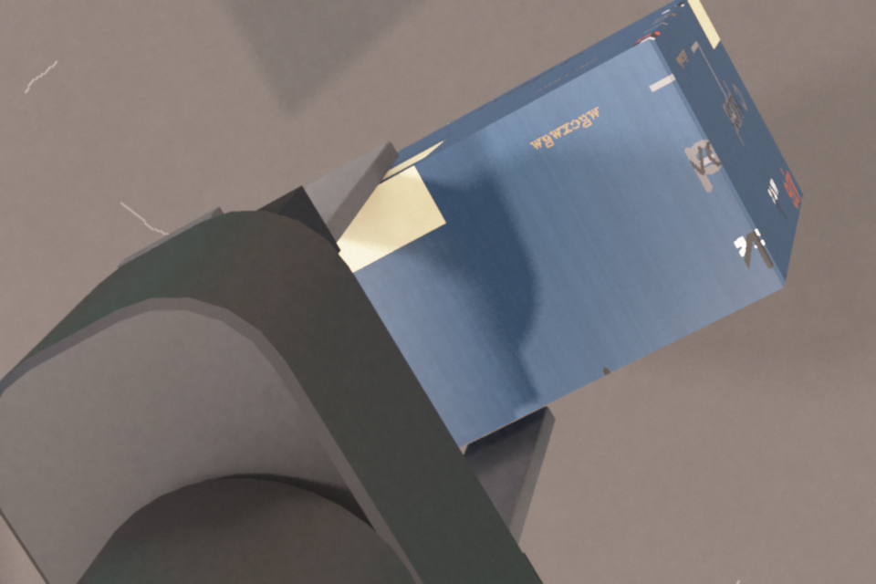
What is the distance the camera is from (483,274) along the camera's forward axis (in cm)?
45.6

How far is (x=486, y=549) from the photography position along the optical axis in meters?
0.359

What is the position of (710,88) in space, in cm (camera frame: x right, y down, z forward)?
(6.1, -4.6, 47.6)

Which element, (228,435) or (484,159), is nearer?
(228,435)

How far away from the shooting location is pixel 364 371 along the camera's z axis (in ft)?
1.135

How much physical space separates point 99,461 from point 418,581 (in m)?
0.053

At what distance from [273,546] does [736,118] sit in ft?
0.743

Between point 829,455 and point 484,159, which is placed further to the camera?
point 829,455

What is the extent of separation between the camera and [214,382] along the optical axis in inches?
12.58

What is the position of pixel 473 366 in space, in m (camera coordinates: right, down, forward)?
(0.008, 0.016, 0.462)

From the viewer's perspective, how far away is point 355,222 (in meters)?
0.459

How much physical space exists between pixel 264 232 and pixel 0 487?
0.199 ft

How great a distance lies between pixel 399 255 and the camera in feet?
1.506

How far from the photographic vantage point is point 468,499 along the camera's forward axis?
0.362 m

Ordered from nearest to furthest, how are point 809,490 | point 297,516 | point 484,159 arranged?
point 297,516 → point 484,159 → point 809,490

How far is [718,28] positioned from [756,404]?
130 millimetres

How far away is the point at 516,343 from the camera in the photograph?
1.504 feet

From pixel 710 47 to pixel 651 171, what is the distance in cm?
7.5

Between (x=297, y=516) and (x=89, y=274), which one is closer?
(x=297, y=516)

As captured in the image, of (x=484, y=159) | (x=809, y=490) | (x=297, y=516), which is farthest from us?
(x=809, y=490)

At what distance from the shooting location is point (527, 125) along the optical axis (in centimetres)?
44.6

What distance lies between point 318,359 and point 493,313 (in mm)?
131

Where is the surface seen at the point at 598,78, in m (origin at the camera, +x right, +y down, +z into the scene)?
(0.033, -0.045, 0.441)
